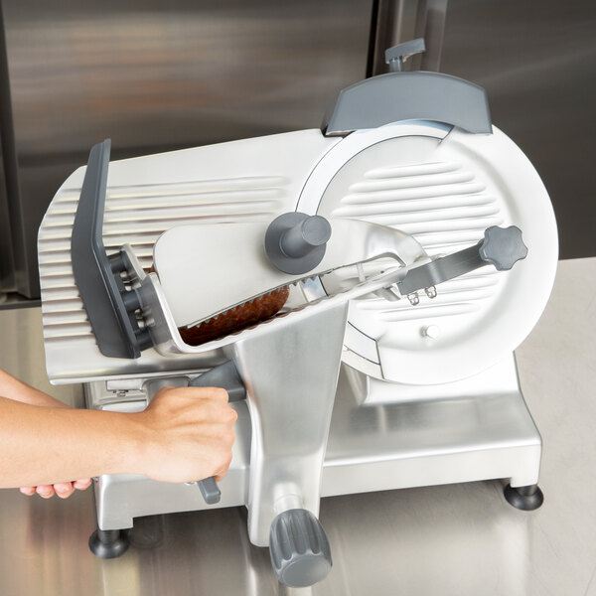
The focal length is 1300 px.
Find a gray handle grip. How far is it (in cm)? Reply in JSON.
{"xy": [234, 394], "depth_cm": 113.7}
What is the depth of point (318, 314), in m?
1.112
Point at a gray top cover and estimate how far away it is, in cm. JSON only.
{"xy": [409, 103], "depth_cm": 124.1}
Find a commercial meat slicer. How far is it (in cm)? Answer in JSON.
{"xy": [352, 315], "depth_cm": 125.4}
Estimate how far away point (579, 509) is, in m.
1.326
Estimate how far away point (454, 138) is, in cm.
126.2
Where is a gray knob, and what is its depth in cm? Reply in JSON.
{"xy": [299, 548], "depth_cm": 112.6}
